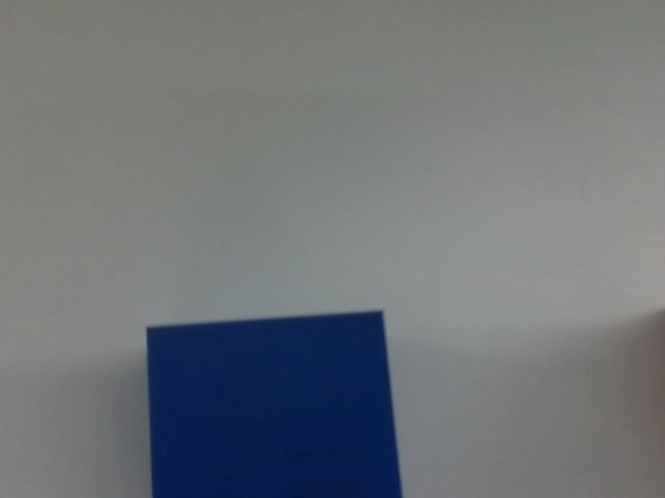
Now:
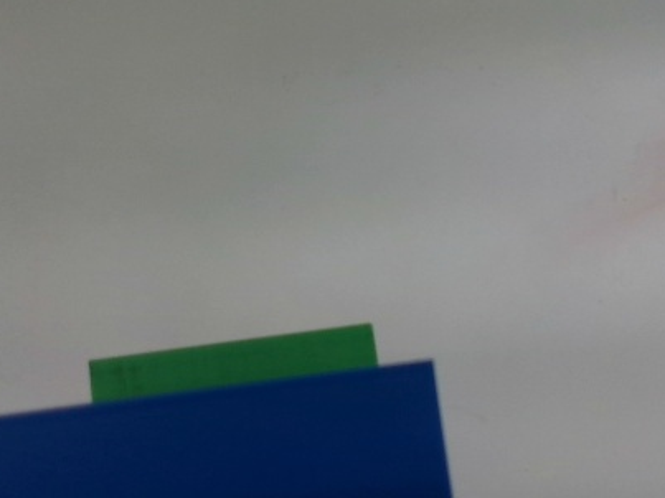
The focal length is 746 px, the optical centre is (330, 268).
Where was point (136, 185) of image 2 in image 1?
[663, 112]
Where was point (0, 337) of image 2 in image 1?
[489, 242]
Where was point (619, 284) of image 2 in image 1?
out of view
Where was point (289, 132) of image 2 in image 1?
out of view
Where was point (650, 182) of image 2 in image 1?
out of view
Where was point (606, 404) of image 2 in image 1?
out of view
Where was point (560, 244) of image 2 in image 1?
out of view
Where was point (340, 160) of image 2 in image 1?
out of view
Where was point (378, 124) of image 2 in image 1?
out of view
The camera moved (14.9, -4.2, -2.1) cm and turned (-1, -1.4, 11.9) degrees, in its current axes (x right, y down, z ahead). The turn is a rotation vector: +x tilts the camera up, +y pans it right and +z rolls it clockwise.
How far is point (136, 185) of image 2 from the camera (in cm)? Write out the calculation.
Same point in image 1: (663, 112)
Lens distortion: small
Corrected for the turn = (663, 112) rotated by (1, 1.4, -11.9) degrees = (645, 28)
Shift in x = 645 - 136 = 509 px
Pixels from centre = 645 - 330 = 315 px
Depth = (focal length * move right - pixels from centre * move ahead) / shift = (746 * 14.9 - 315 * (-2.1)) / 509 = (11115.4 - (-661.5)) / 509 = 11776.9 / 509 = 23.1 cm
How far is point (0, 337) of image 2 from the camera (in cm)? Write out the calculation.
Same point in image 1: (489, 242)
Lens distortion: small
Corrected for the turn = (489, 242) rotated by (1, 1.4, -11.9) degrees = (498, 195)
Shift in x = 498 - 0 = 498 px
Pixels from centre = 498 - 330 = 168 px
Depth = (focal length * move right - pixels from centre * move ahead) / shift = (746 * 14.9 - 168 * (-2.1)) / 498 = (11115.4 - (-352.8)) / 498 = 11468.2 / 498 = 23.0 cm
